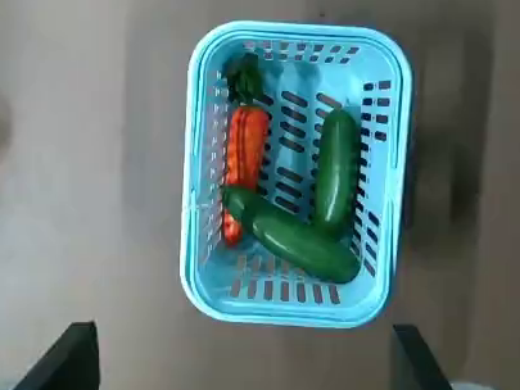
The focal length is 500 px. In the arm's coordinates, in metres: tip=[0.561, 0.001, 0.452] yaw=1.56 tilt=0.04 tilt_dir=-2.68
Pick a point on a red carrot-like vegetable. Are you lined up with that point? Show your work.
Red carrot-like vegetable: pixel (245, 158)
Where the gripper would land: (276, 170)
Offset right in the picture ≈ -0.033 m
Offset up in the picture ≈ 0.018 m
Picture right, in the arm's axes = (cos(yaw), sin(yaw)) = (cos(1.56), sin(1.56)) = (0.011, 1.000)
Picture up, in the arm's axes = (-sin(yaw), cos(yaw)) = (-1.000, 0.011)
Move = offset right × picture right + offset up × picture up = -0.033 × (0.011, 1.000) + 0.018 × (-1.000, 0.011) = (-0.018, -0.033) m
Goal = tip + move = (0.561, 0.001) + (-0.018, -0.033) = (0.543, -0.032) m
Distance to move = √((-0.018)² + (-0.033)²) = 0.038 m
Lined up (within 0.02 m)? 0.038 ≥ 0.02, so no
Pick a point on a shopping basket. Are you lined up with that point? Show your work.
Shopping basket: pixel (381, 204)
Where the gripper would land: (276, 170)
Offset right in the picture ≈ 0.104 m
Offset up in the picture ≈ -0.020 m
Picture right, in the arm's axes = (cos(yaw), sin(yaw)) = (cos(1.56), sin(1.56)) = (0.011, 1.000)
Picture up, in the arm's axes = (-sin(yaw), cos(yaw)) = (-1.000, 0.011)
Move = offset right × picture right + offset up × picture up = 0.104 × (0.011, 1.000) + (-0.020) × (-1.000, 0.011) = (0.021, 0.104) m
Goal = tip + move = (0.561, 0.001) + (0.021, 0.104) = (0.582, 0.105) m
Distance to move = √(0.021² + 0.104²) = 0.106 m
Lined up (within 0.02 m)? 0.106 ≥ 0.02, so no
